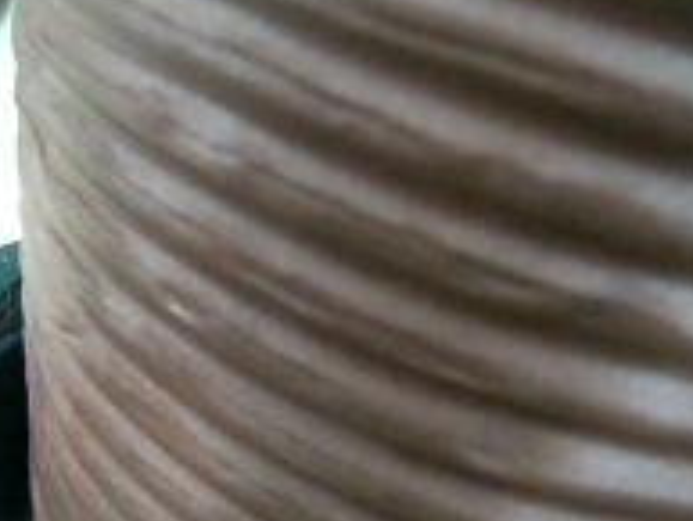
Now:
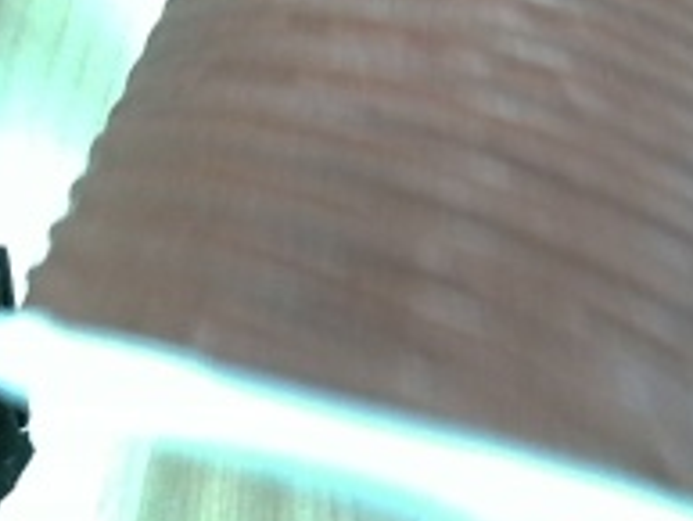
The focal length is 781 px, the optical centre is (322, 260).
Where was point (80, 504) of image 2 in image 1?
hidden
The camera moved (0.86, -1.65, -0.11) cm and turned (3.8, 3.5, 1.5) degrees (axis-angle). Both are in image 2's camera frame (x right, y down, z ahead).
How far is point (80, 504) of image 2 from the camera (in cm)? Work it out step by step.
Same point in image 1: hidden, so can't triangulate
Depth ≈ 15.4 cm
